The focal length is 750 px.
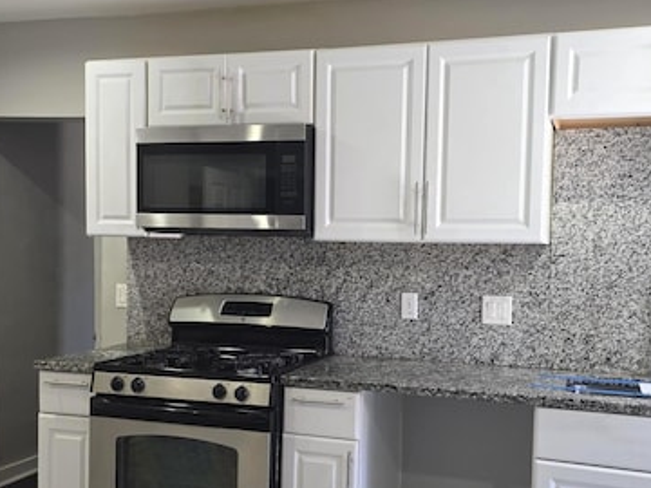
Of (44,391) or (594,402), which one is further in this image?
(44,391)

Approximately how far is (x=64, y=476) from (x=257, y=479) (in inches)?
35.4

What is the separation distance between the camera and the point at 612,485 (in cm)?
238

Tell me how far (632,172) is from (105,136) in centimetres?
221

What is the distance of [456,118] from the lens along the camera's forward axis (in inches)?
113

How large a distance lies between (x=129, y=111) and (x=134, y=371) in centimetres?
116

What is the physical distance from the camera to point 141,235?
3425 millimetres

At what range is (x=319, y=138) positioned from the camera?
10.0 feet

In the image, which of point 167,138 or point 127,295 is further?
point 127,295

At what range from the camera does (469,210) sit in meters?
2.85

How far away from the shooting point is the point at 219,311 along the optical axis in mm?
3442

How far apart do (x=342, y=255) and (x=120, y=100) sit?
1176mm

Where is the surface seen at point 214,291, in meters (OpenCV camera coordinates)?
(-0.52, 0.23, 3.57)

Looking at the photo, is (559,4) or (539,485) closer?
(539,485)

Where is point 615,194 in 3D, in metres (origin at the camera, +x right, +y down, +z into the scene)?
(1.16, -0.20, 2.97)

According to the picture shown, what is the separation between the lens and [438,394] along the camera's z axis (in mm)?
2571

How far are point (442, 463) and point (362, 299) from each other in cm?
80

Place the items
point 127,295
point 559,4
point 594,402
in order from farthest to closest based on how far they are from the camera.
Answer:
point 127,295 → point 559,4 → point 594,402

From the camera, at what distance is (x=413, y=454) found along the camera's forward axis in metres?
3.26

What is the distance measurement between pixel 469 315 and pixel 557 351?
39 cm

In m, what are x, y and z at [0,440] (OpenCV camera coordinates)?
(-1.85, 1.12, 4.32)

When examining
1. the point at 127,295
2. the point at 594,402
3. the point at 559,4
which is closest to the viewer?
the point at 594,402

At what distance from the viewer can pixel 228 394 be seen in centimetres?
273
